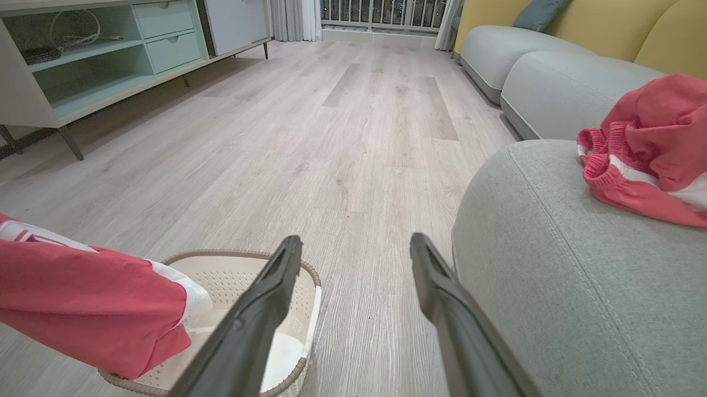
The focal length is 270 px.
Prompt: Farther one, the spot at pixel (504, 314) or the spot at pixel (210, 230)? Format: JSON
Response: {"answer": "spot at pixel (210, 230)"}

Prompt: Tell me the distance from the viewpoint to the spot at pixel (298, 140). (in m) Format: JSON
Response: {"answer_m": 1.3}

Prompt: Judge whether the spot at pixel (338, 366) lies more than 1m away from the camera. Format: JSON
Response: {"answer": false}

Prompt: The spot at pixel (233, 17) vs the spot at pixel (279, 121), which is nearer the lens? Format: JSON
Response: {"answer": "spot at pixel (279, 121)"}

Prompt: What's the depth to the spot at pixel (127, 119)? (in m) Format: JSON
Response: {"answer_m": 1.4}

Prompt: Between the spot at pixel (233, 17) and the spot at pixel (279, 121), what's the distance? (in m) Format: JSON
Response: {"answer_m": 1.1}

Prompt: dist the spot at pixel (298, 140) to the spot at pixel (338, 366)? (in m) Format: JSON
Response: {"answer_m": 1.0}

